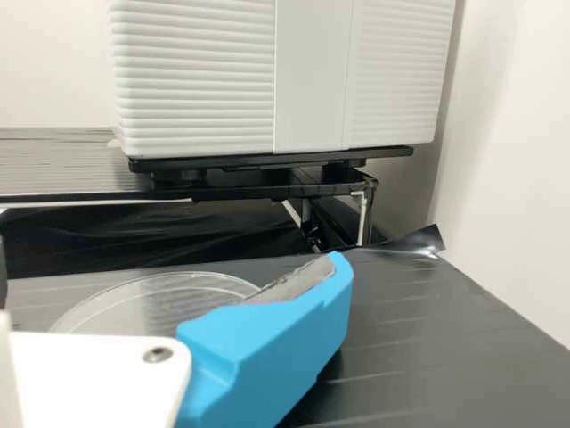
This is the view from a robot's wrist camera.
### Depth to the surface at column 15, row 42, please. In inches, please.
34.5 inches

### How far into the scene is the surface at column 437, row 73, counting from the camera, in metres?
0.406 metres

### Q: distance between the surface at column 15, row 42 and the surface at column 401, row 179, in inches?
34.8 inches

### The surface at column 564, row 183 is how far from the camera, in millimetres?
315 millimetres

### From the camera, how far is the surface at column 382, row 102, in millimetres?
393 millimetres

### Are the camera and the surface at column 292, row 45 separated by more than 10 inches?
yes

